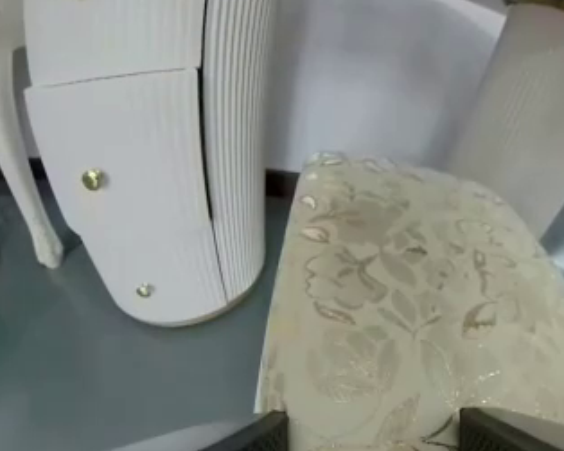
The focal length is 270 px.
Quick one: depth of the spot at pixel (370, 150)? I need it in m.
The depth is 0.808 m.
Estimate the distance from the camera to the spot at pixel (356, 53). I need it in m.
0.664 m, roughly.
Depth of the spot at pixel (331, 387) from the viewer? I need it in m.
0.087 m.
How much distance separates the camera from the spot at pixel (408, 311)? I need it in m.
Maybe 0.104 m.
